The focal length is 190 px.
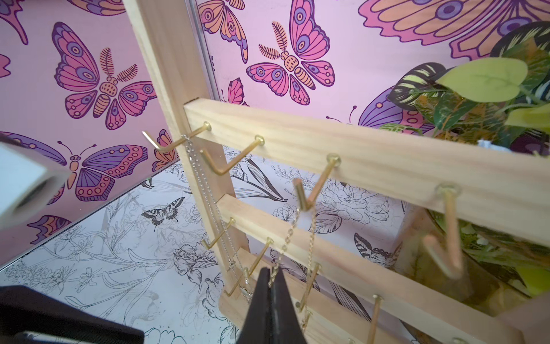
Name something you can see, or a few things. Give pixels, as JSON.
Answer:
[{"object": "silver necklace", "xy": [203, 190]}]

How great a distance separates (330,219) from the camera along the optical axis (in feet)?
1.198

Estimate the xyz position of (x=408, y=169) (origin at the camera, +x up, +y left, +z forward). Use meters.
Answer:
(0.000, -0.051, 0.071)

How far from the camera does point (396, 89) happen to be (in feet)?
0.900

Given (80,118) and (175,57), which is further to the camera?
(80,118)

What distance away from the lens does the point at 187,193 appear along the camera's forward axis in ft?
1.482

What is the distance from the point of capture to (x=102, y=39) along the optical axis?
1.374 feet

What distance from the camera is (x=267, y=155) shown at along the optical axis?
4.16 inches

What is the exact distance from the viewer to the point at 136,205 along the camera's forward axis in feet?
1.445

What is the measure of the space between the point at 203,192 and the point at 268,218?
57 mm

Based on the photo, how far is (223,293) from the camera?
278 millimetres

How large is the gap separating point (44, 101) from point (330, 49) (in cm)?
57.1

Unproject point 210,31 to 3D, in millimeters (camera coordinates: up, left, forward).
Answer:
(354, 165, 534)

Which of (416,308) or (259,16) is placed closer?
(416,308)

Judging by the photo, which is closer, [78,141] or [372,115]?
[372,115]

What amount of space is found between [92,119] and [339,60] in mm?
557

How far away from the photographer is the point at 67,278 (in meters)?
0.329
